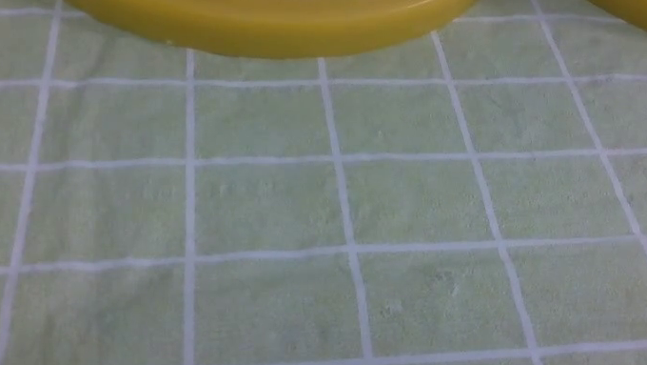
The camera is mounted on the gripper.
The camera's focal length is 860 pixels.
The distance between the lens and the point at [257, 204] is 27.0 centimeters.
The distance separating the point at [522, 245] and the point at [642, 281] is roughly 3.8 centimeters.
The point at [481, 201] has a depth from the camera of 27.8 centimeters.
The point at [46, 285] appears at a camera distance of 24.4 centimeters.
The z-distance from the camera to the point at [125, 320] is 23.8 centimeters.
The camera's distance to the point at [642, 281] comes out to 25.9 centimeters.
